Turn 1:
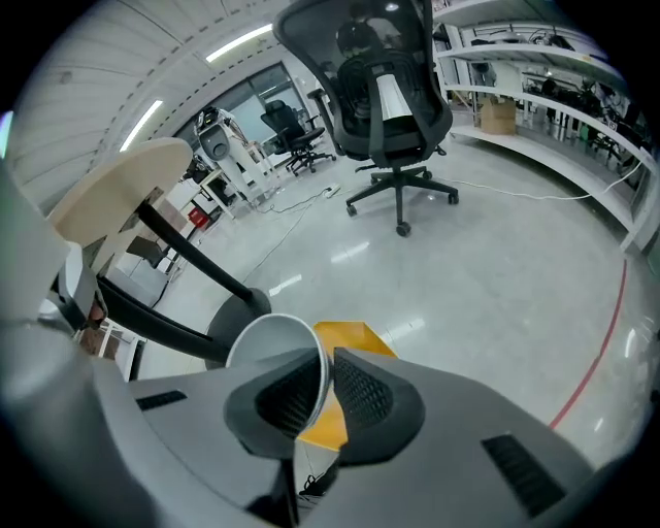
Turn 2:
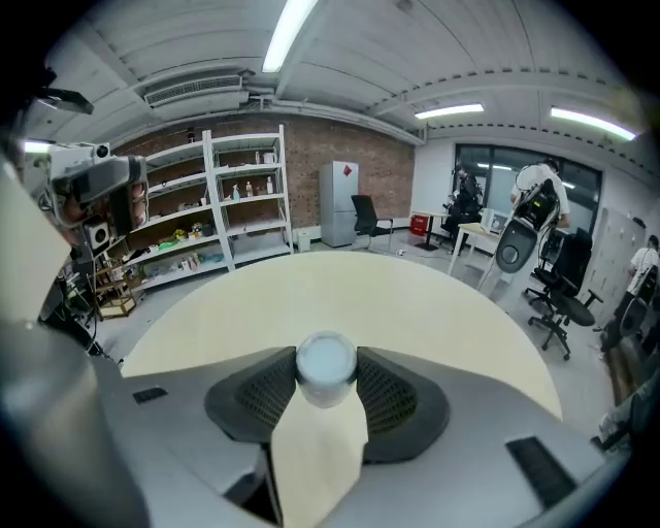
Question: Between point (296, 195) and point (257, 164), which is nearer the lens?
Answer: point (257, 164)

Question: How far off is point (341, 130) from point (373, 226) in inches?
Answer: 92.1 inches

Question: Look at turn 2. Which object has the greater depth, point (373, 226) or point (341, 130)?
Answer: point (341, 130)

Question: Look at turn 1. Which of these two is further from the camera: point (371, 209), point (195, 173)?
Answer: point (195, 173)

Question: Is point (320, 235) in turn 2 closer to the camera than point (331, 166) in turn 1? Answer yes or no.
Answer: no

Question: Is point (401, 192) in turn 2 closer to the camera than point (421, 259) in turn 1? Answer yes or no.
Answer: no

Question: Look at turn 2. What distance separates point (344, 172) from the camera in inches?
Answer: 96.7 inches

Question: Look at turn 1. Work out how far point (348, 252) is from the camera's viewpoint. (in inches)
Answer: 31.6 inches

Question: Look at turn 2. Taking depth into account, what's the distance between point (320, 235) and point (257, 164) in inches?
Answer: 74.5 inches

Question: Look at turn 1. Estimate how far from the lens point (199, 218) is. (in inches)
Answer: 147.7 inches

